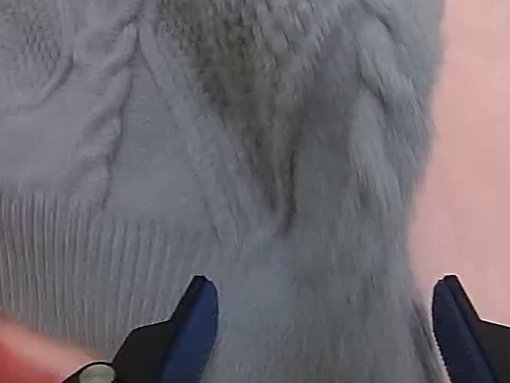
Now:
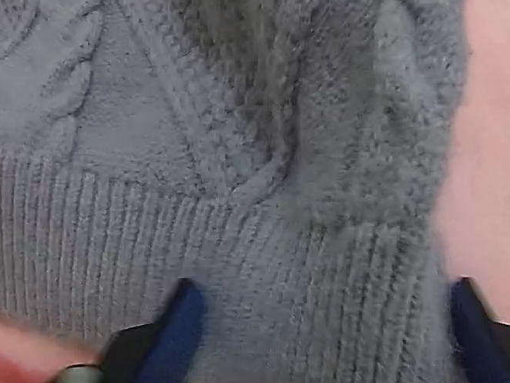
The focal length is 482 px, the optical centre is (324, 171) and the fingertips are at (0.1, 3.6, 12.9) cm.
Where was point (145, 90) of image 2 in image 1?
[170, 145]
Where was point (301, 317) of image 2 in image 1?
[294, 350]
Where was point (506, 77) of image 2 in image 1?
[487, 137]
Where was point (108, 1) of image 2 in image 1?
[135, 60]
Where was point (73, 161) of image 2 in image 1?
[106, 207]
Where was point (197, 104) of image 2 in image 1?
[214, 162]
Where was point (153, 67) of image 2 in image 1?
[176, 125]
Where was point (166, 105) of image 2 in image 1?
[187, 161]
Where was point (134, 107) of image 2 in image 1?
[159, 160]
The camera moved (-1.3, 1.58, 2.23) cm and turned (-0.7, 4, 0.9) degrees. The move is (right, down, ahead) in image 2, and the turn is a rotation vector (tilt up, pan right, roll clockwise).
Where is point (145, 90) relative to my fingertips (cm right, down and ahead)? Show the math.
Same point in image 1: (170, 145)
Lens distortion: too large to triangulate
Estimated depth: about 14.5 cm
Right of the camera: about -5.7 cm
Down from the camera: about -2.6 cm
From the fingertips = (right, down, depth) - fingertips = (-5.7, -2.6, 14.5) - (0.1, 3.6, 12.9) = (-5.8, -6.2, 1.6) cm
If I closed now, would that point be between the fingertips? no
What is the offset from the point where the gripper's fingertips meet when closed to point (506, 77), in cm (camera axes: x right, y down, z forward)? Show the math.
Same point in image 1: (487, 137)
Lens distortion: noticeable, but triangulation still works here
Corrected for the turn = (487, 137) rotated by (0.7, -4, -0.9) degrees = (450, 130)
Parallax in x = 450 - 506 = -56 px
Pixels from centre = 450 - 324 = 126 px
Depth = (focal length * move right - pixels from centre * move ahead) / parallax = (482 * (-1.3) - 126 * 2.23) / (-56) = (-626.6 - 280.98) / (-56) = -907.58 / (-56) = 16.2 cm
Right of the camera: about 6.5 cm
Down from the camera: about -3.3 cm
From the fingertips = (right, down, depth) - fingertips = (6.5, -3.3, 16.2) - (0.1, 3.6, 12.9) = (6.4, -6.9, 3.3) cm
If I closed now, would that point be between the fingertips? no
